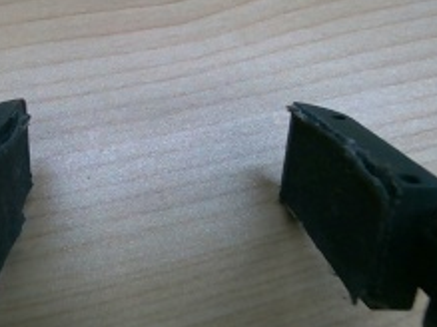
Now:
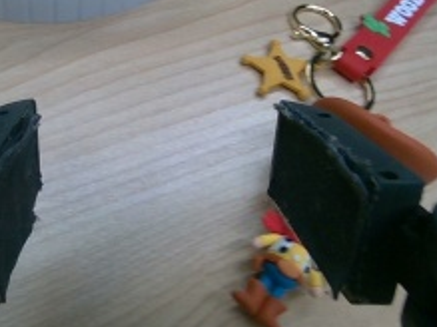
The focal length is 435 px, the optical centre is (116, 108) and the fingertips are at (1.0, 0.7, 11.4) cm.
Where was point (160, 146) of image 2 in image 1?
[394, 107]
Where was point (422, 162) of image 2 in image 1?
out of view
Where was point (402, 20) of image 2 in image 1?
out of view
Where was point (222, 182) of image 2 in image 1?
out of view
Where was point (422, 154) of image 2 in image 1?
out of view
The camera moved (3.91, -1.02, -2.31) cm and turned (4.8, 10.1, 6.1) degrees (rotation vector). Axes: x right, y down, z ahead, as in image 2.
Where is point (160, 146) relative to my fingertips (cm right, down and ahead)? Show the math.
Match in image 1: (394, 107)
Lens distortion: small
With the camera's turn undone = (394, 107) rotated by (-4.8, -10.1, -6.1) degrees = (297, 119)
Parallax in x = 297 − 160 = 137 px
Pixels from centre = 297 − 116 = 181 px
Depth = (focal length × move right − pixels from centre × move ahead) ÷ parallax = (435 × 3.91 − 181 × (-2.31)) ÷ 137 = (1700.85 − (-418.11)) ÷ 137 = 2118.96 ÷ 137 = 15.5 cm
Right of the camera = (x − centre x) × depth ÷ focal length = (160 − 116) × 15.5 ÷ 435 = 1.6 cm
Down from the camera = (y − centre y) × depth ÷ focal length = (146 − 108) × 15.5 ÷ 435 = 1.4 cm
Offset = (right, down, depth) − fingertips = (1.6, 1.4, 15.5) − (1.0, 0.7, 11.4) = (0.6, 0.7, 4.1) cm
Is that point where the fingertips would close? no
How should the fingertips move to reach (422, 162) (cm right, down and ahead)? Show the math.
Match in image 1: out of view, so can't triangulate
Depth by eye ≈ 12.1 cm
Right of the camera = (x − centre x) × depth ÷ focal length = (422 − 116) × 12.1 ÷ 435 = 8.5 cm
Down from the camera = (y − centre y) × depth ÷ focal length = (162 − 108) × 12.1 ÷ 435 = 1.5 cm
Offset = (right, down, depth) − fingertips = (8.5, 1.5, 12.1) − (1.0, 0.7, 11.4) = (7.5, 0.8, 0.7) cm
Is that point where the fingertips would close? no
